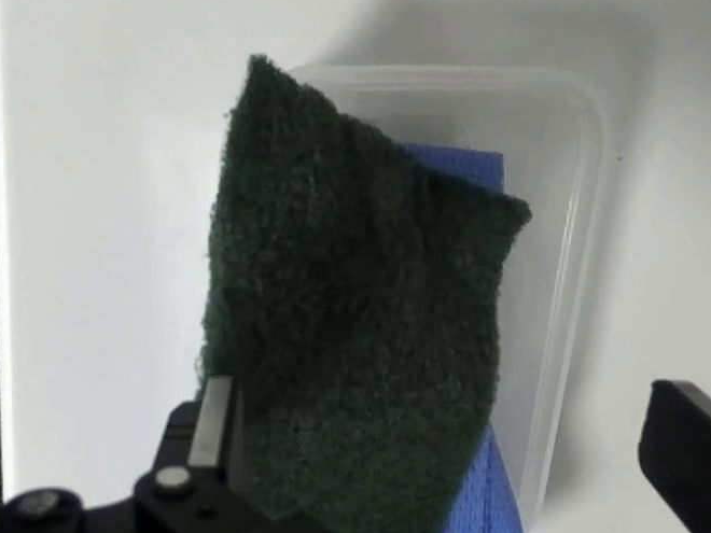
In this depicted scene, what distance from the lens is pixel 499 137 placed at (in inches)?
11.52

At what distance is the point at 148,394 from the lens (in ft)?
0.906

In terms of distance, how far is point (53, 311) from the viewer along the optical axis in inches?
10.10

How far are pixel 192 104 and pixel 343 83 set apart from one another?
50 millimetres

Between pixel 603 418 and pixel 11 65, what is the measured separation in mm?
284

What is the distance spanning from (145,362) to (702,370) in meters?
0.261

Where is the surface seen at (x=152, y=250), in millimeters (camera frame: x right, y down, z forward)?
(-68, -5, 263)

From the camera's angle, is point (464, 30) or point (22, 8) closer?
point (22, 8)

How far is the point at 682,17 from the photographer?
0.308 meters

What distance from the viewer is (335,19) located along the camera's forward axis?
10.27 inches

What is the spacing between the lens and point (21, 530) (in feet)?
0.329

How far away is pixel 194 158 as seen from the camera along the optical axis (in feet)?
0.850

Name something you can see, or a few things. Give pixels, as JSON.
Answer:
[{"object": "blue towel", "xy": [483, 518]}, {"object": "see-through tub", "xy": [577, 271]}, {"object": "black towel", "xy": [359, 335]}]

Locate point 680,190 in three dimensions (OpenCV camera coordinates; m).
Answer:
(0.133, -0.031, 0.336)

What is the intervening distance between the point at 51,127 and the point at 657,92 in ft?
0.731

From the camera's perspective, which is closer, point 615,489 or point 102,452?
point 102,452

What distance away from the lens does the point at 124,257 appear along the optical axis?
26.0cm

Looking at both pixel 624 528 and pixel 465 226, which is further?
pixel 624 528
